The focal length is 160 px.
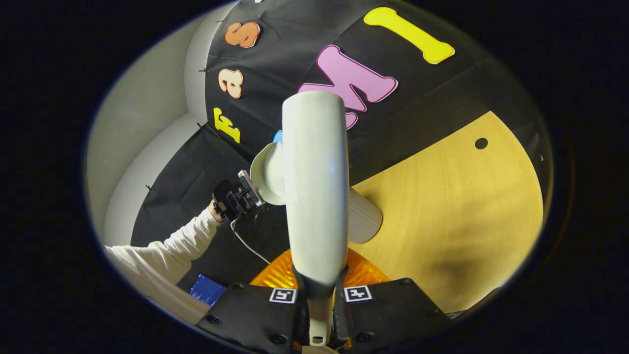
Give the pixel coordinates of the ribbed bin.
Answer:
[363,221]

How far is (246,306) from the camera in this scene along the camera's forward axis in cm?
5.2

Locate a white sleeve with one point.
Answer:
(162,250)

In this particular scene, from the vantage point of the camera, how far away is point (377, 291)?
0.203 feet

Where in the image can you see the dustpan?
(268, 172)

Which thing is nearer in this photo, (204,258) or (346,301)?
(346,301)

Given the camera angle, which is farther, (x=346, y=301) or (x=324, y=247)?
(x=324, y=247)

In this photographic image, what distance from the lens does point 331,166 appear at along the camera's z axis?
0.263ft

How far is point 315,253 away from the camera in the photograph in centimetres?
8.7

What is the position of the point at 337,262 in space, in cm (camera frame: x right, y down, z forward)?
(1.6, 4.8, 9.0)

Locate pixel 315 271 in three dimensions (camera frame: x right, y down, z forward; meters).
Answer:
(0.003, 0.055, 0.089)

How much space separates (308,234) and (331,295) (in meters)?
0.063

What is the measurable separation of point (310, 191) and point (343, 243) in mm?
41

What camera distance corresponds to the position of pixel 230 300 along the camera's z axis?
0.177 feet

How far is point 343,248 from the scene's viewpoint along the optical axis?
9.1cm

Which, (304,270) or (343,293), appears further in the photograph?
(304,270)

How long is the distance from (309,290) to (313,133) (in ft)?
0.366

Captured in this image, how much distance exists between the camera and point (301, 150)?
0.080m

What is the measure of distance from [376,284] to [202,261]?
142.0 cm

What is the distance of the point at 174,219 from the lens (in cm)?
91.7
